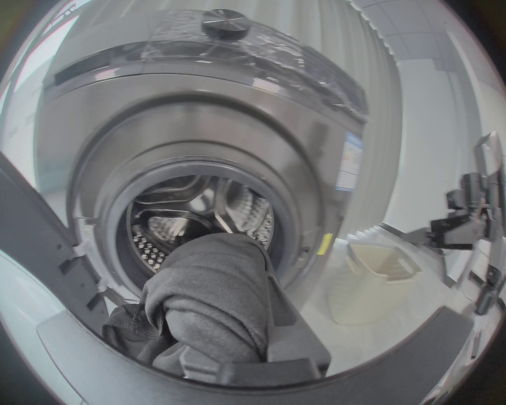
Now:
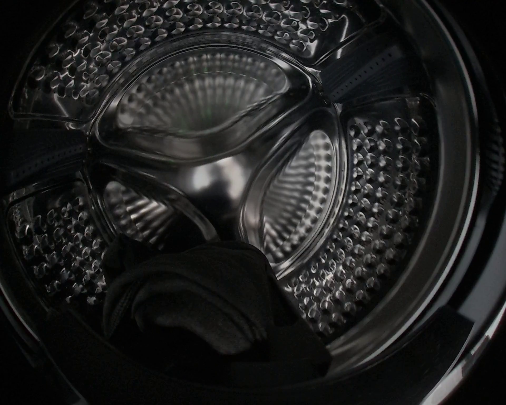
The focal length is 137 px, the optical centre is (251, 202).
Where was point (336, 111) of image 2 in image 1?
hidden
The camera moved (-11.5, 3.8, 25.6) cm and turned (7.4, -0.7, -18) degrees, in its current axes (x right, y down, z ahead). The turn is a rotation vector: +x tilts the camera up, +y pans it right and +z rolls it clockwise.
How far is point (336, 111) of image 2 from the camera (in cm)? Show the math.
Same point in image 1: hidden, so can't triangulate
Depth by eye ≈ 21.1 cm
